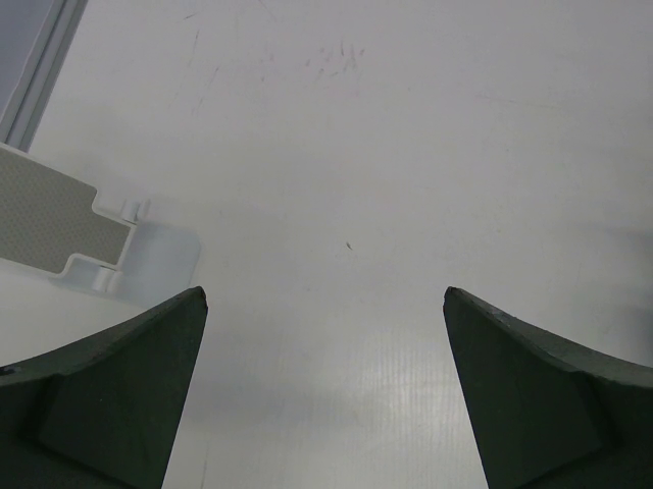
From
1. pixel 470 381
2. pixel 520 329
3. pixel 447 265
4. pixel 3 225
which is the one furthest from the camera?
pixel 447 265

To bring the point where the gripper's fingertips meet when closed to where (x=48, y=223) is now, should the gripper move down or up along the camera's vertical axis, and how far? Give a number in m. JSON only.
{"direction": "up", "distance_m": 0.034}

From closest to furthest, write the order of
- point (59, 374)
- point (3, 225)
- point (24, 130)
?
point (59, 374)
point (3, 225)
point (24, 130)

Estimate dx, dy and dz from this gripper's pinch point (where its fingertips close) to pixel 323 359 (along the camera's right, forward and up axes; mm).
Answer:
(-2, 164, -68)

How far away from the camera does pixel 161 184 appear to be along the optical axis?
34.8 centimetres

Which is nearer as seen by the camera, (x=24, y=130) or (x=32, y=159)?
(x=32, y=159)

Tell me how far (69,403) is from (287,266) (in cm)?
26.3

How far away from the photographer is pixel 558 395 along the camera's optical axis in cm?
7.5

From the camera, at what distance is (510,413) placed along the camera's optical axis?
9.5cm

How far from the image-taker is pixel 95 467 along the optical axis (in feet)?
0.260

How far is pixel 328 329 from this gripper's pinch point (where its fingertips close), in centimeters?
17.7

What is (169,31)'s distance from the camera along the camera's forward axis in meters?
0.396

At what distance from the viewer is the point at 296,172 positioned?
35.9cm

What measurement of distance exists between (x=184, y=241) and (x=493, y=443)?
28.9cm

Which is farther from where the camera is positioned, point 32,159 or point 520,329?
point 32,159

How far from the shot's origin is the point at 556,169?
375 mm

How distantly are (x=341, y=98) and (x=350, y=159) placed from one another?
66mm

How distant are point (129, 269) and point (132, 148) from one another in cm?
11.3

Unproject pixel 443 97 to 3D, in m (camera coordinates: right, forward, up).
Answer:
(0.112, 0.391, 0.151)

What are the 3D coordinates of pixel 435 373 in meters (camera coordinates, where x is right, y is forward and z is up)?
(0.084, 0.315, -0.097)

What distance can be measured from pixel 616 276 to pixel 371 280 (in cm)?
21.7

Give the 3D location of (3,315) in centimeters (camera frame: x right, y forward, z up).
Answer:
(-25.5, 31.0, -5.0)

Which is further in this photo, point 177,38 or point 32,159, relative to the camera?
point 177,38

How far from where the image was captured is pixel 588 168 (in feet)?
1.238

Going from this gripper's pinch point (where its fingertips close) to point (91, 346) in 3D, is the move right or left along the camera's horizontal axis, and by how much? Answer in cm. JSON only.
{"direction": "left", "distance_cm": 5.2}

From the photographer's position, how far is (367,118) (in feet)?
1.243

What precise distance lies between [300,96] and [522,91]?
0.731 ft
